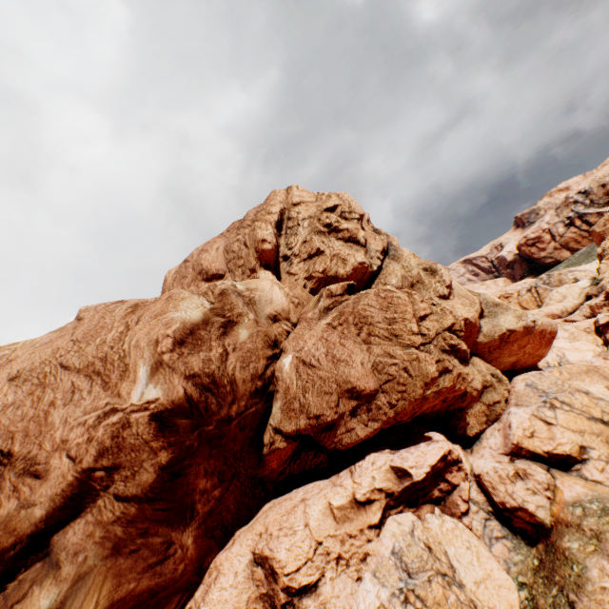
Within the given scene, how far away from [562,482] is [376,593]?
1226 cm

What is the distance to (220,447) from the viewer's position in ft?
51.5

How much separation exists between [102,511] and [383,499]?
13475 mm

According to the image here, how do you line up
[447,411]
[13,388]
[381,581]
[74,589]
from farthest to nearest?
[447,411]
[381,581]
[13,388]
[74,589]

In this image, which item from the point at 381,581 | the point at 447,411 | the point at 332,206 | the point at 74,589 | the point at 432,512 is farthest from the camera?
the point at 332,206

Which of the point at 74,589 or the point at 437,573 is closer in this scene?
the point at 74,589

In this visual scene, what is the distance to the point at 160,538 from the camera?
1316 centimetres

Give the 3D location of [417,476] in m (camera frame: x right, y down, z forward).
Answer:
(6.29, 9.58, 16.98)

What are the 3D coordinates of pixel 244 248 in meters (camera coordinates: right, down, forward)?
(-4.95, -4.56, 24.97)

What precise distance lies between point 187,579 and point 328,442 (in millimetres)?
9085

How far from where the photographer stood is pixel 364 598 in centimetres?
1398

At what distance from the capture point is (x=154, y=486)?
12562 mm

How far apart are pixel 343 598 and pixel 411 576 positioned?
346cm

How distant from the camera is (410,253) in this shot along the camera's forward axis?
26.5m

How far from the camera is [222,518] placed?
54.0 feet

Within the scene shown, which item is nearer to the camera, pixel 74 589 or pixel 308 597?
pixel 74 589

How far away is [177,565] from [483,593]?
1558 centimetres

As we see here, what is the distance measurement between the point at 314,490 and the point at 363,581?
460cm

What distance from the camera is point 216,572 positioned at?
14828mm

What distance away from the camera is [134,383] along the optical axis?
1266cm

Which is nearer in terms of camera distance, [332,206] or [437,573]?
[437,573]

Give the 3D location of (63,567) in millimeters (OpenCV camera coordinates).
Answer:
(-8869, 9673, 11195)

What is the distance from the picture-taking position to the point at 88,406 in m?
12.2
